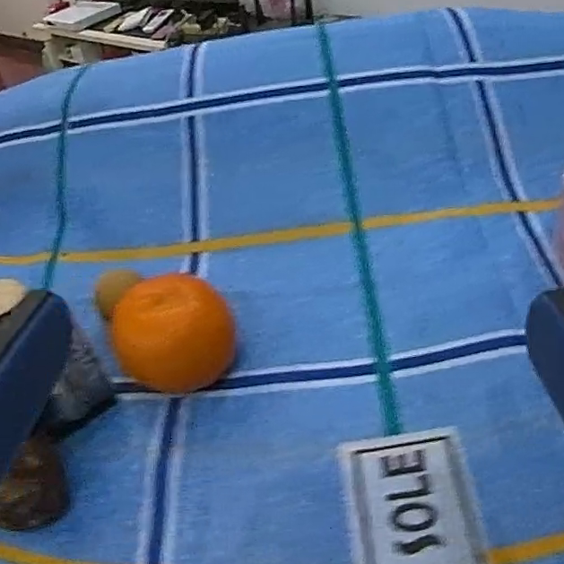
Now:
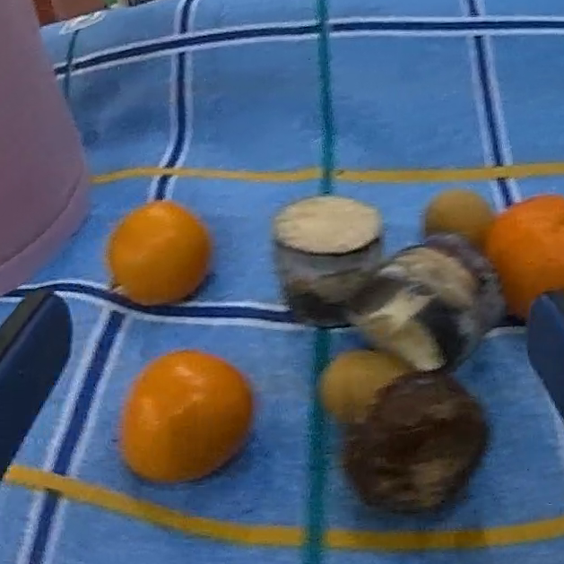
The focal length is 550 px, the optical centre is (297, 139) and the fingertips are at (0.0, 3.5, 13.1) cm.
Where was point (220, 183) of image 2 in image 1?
out of view
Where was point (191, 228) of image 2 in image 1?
out of view
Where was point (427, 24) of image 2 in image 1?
[147, 112]
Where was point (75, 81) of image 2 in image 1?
out of view
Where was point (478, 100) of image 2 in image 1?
[184, 180]
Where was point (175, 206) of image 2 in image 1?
out of view
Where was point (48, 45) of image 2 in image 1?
out of view
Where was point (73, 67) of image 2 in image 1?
out of view
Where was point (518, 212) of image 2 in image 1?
[131, 290]
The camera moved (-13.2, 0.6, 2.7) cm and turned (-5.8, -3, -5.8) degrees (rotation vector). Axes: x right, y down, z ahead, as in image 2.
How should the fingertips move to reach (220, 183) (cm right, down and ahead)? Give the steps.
In image 1: out of view, so can't triangulate
Depth by eye: about 25.2 cm
Right of the camera = (x - centre x) * depth / focal length = (220 - 297) * 25.2 / 550 = -3.5 cm
Down from the camera = (y - centre y) * depth / focal length = (183 - 139) * 25.2 / 550 = 2.0 cm
Offset = (right, down, depth) - fingertips = (-3.5, 2.0, 25.2) - (0.0, 3.5, 13.1) = (-3.5, -1.5, 12.1) cm
Between the fingers? no
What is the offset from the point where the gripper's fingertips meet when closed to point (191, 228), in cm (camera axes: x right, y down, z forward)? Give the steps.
In image 1: out of view, so can't triangulate
Depth by eye: about 19.7 cm
Right of the camera: about -3.9 cm
Down from the camera: about 3.3 cm
Offset = (right, down, depth) - fingertips = (-3.9, 3.3, 19.7) - (0.0, 3.5, 13.1) = (-3.9, -0.2, 6.6) cm
Between the fingers? no
